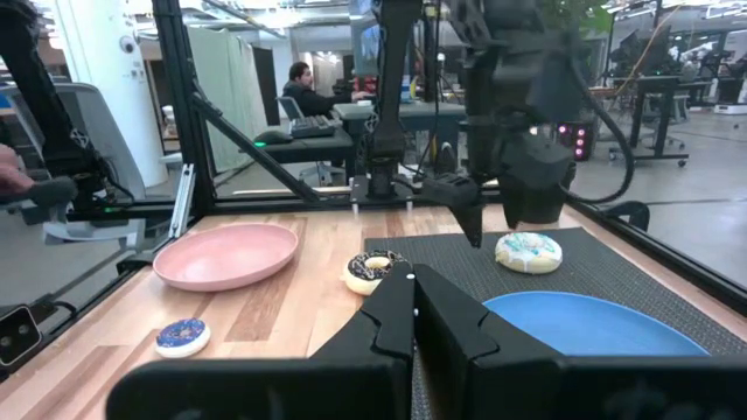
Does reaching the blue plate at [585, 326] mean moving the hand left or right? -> I'd say right.
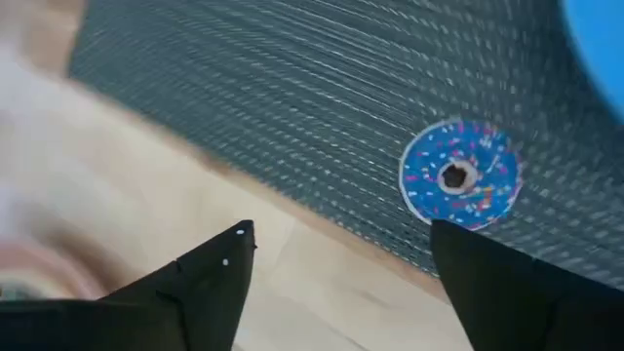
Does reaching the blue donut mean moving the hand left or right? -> I'd say right.
